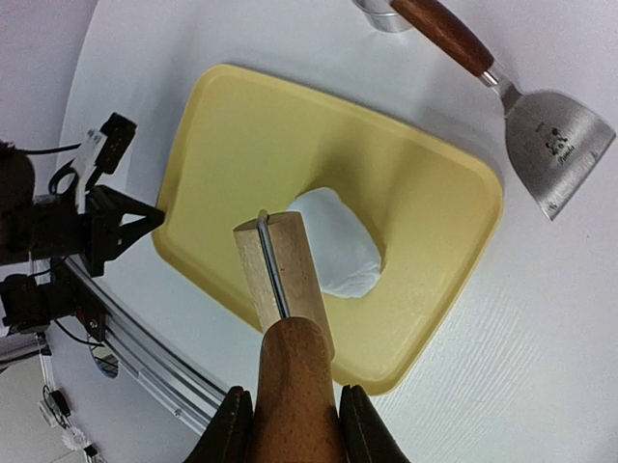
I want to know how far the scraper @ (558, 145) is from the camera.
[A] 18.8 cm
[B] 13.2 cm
A
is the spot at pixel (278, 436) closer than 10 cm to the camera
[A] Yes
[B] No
A
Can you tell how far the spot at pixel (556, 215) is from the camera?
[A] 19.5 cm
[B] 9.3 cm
A
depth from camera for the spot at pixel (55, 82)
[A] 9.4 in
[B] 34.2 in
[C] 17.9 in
C
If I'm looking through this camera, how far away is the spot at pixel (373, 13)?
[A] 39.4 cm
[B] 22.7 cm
B
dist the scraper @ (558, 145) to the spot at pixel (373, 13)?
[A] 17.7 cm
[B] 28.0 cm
A
